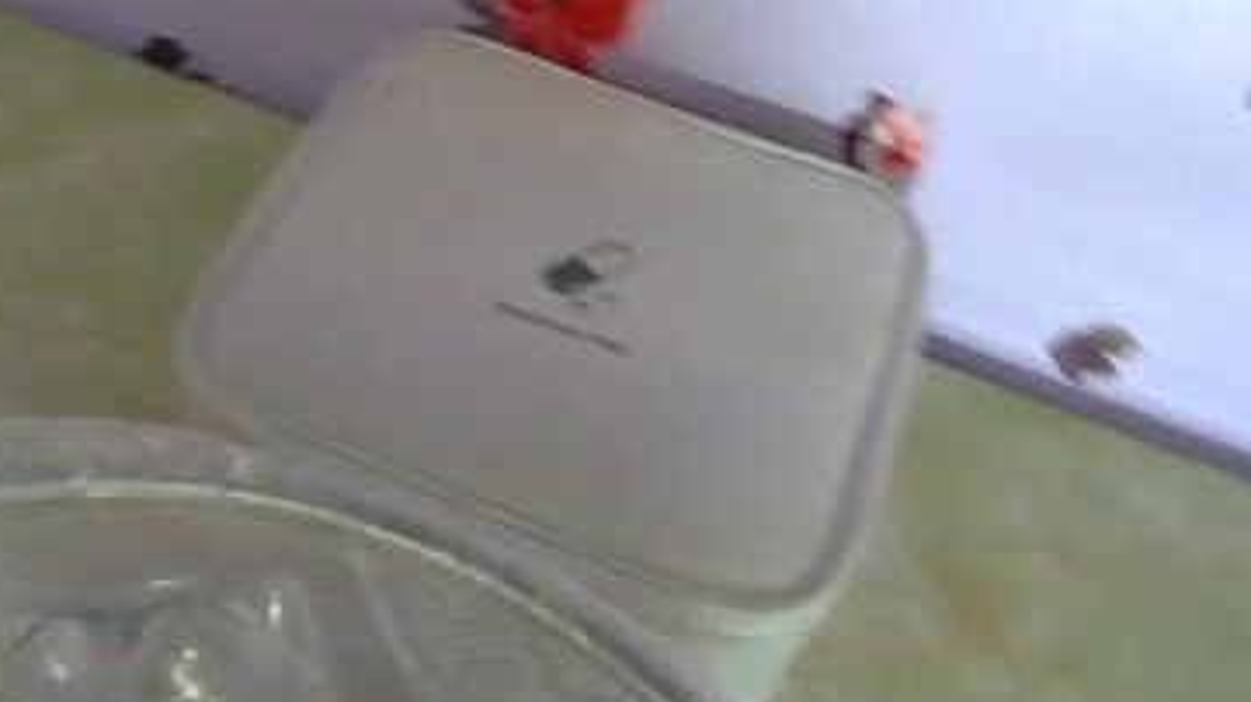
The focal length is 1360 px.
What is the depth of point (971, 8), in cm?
52.7
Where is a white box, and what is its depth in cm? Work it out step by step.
Pixel: (519, 290)
Endpoints: (287, 163), (881, 483)
Size in the image = sqrt((881 - 287)**2 + (483 - 163)**2) = 675 px
Real size ~ 26.0 cm
Distance from the camera = focal length * real size / size in the image = 1360 * 26.0 / 675 = 52.4 cm
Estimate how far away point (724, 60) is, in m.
0.59
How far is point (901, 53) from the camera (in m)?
0.55
